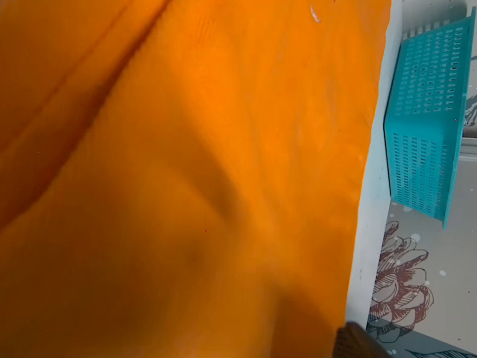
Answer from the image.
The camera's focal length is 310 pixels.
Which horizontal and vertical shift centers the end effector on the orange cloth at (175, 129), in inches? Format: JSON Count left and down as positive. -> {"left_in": 0.4, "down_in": -2.0}
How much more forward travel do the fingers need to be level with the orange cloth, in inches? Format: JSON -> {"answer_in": 1.0}
